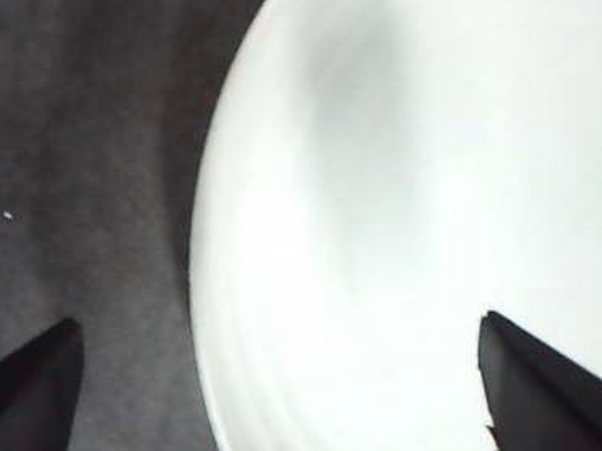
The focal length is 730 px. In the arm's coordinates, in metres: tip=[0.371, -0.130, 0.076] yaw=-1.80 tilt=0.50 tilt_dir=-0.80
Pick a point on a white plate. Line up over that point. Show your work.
White plate: at (513, 174)
Going straight down, the gripper lands at: (241, 308)
Error right in the image ≈ 0.074 m
Error up in the image ≈ 0.030 m
Image right, in the arm's axes = (cos(yaw), sin(yaw)) = (cos(-1.80), sin(-1.80)) = (-0.227, -0.974)
Image up, in the arm's axes = (-sin(yaw), cos(yaw)) = (0.974, -0.227)
Move = error right × image right + error up × image up = 0.074 × (-0.227, -0.974) + 0.030 × (0.974, -0.227) = (0.012, -0.079) m
Goal = tip + move = (0.371, -0.130) + (0.012, -0.079) = (0.383, -0.209) m
Distance to move = √(0.012² + (-0.079)²) = 0.080 m
Lined up before moving (within 0.02 m)? 0.080 ≥ 0.02, so no
